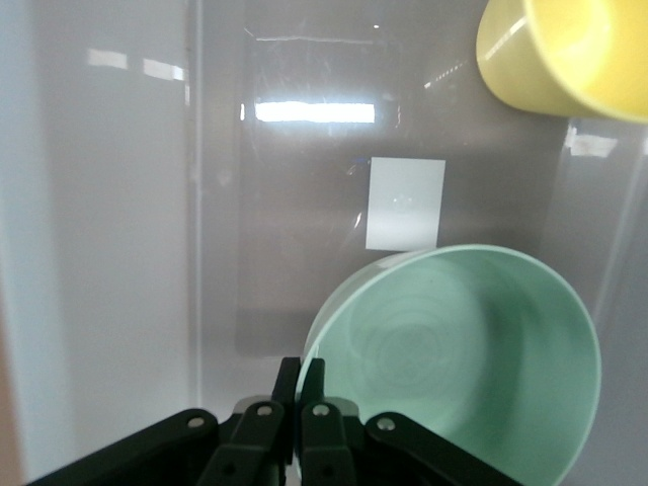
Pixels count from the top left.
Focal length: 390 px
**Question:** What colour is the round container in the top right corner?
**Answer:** Pale yellow

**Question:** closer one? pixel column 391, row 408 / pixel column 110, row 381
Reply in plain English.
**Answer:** Pixel column 391, row 408 sits closer.

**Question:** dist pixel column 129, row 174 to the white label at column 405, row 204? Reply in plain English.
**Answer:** About 0.141 metres, straight-line.

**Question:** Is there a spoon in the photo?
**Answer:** No, there is no spoon in view.

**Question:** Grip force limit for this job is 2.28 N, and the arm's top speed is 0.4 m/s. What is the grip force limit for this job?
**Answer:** The grip force limit is 2.28 N.

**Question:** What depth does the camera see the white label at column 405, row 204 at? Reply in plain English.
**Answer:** It's about 0.192 metres away.

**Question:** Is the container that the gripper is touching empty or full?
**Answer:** It is empty.

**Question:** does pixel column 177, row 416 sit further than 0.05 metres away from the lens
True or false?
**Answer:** true

